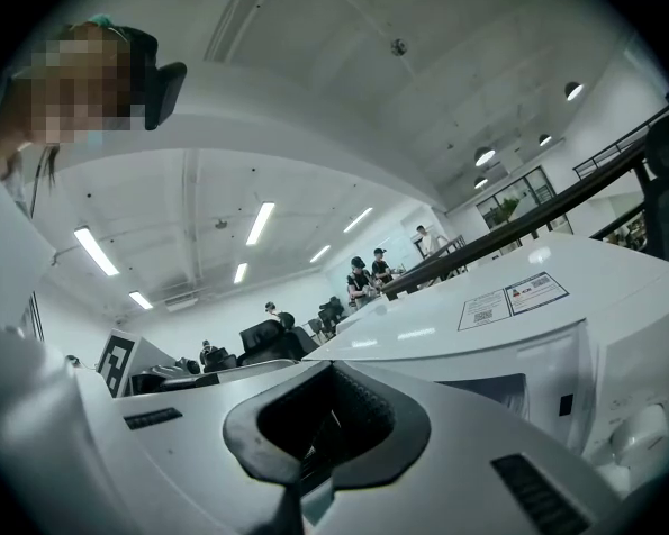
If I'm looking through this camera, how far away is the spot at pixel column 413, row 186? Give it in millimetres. 2605
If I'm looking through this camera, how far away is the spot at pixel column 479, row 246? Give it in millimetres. 561
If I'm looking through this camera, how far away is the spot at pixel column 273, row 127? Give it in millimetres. 894
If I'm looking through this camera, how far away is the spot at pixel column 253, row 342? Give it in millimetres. 1012
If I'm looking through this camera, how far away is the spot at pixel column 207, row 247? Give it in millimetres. 3357
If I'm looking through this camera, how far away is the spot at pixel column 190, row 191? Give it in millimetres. 2066
